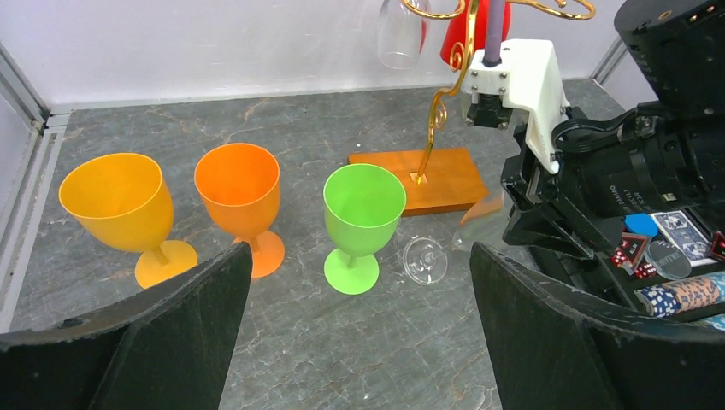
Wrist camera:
Going by the photo, to move the green cup located at column 363, row 192 to where the orange cup located at column 238, row 168 is, would you go right or left?
=> Left
Is the gripper opening of 0.05 metres too narrow to fit around the green cup located at column 363, row 192?
=> Yes
